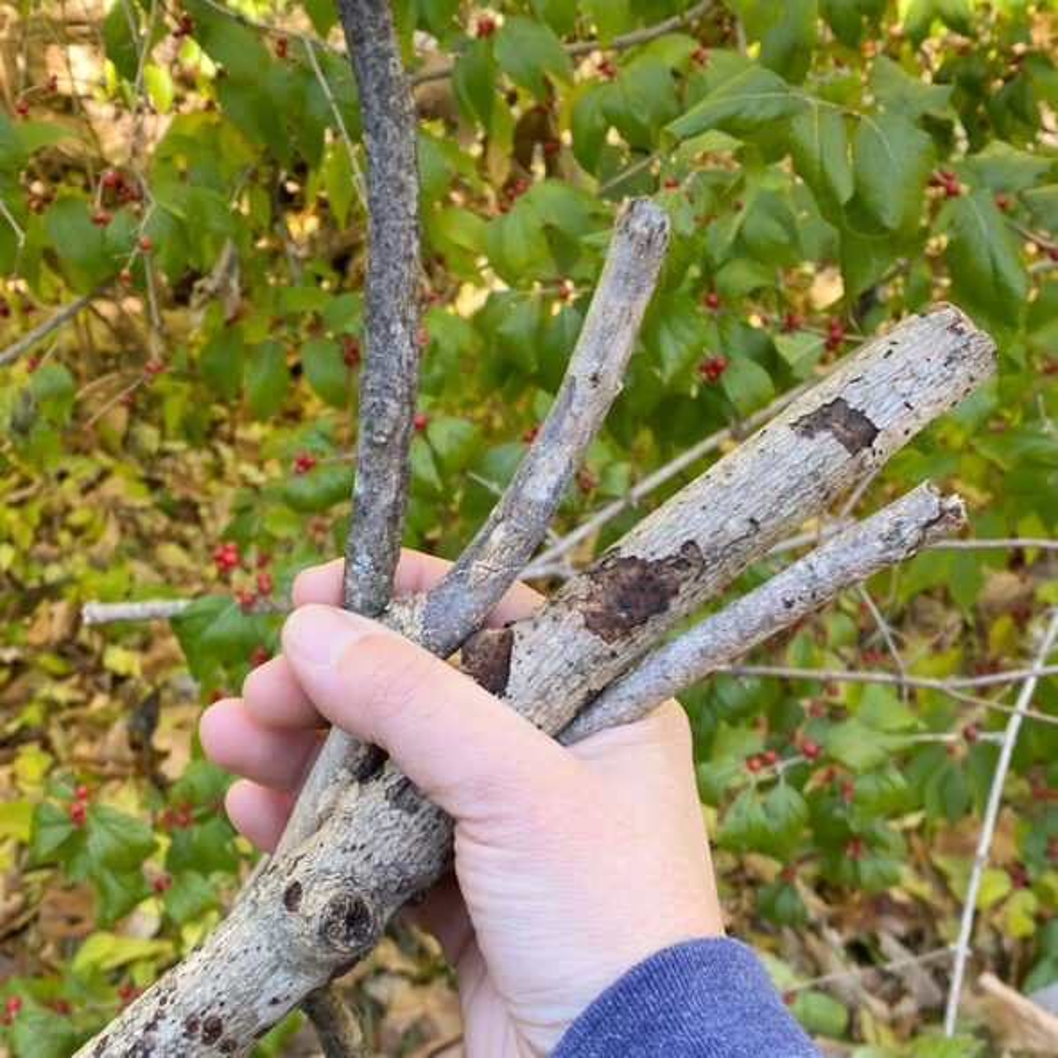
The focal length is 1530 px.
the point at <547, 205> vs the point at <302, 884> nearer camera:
the point at <302, 884>
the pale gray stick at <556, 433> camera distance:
354 mm
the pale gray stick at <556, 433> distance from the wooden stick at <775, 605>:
63 mm
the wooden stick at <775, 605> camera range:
345 mm
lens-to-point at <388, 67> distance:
317 mm
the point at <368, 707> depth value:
355 mm
